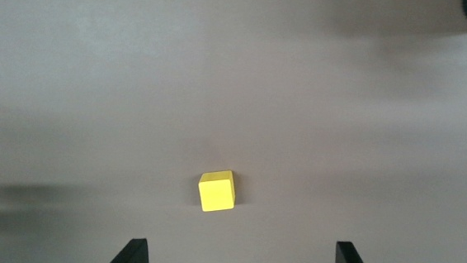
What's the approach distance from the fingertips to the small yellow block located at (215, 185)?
About 32.9cm

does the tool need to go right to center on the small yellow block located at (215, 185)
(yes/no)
No

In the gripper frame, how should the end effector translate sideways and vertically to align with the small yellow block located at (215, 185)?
Left 6.4cm, then down 6.1cm

